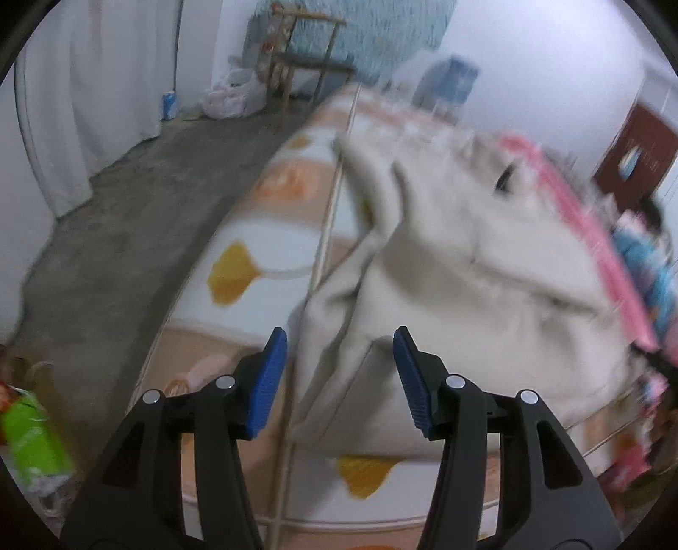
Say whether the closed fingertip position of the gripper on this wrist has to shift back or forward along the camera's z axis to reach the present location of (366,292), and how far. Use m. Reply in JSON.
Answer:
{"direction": "forward", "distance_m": 0.021}

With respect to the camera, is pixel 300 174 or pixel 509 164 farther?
pixel 509 164

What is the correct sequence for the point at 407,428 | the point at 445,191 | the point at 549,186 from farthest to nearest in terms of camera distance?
the point at 549,186 → the point at 445,191 → the point at 407,428

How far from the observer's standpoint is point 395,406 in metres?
0.114

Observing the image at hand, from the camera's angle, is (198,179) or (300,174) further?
(198,179)

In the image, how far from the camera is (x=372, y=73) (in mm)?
1508

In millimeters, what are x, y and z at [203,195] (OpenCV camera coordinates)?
(-512, -277, 849)

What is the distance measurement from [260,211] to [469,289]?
0.171m

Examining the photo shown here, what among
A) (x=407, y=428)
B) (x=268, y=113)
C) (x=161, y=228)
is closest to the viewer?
(x=407, y=428)

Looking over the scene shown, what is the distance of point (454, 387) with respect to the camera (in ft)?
0.236

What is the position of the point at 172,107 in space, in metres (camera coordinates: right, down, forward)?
(-0.994, -0.963, 1.074)

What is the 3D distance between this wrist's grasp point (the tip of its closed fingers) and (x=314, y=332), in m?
0.016

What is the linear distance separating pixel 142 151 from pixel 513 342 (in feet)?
4.839

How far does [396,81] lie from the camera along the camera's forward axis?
157.3cm

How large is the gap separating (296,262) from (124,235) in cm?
85.6

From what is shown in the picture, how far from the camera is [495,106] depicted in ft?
4.892

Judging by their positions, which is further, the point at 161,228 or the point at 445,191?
the point at 161,228

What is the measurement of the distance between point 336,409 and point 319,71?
1465 millimetres

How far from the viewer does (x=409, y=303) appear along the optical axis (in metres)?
0.160

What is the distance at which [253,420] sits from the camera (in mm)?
64

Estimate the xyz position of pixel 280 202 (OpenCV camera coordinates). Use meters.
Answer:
(-0.050, -0.056, 0.207)

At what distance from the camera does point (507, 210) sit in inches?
11.27

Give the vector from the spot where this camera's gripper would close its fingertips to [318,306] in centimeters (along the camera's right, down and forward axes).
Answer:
(-1.2, -1.4, 1.6)

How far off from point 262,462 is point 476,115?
2.277 m

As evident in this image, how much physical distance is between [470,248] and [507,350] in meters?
0.092

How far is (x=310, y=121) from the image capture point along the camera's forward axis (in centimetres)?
33.3

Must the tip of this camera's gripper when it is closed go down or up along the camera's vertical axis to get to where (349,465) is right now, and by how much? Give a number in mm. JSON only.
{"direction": "down", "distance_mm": 64}
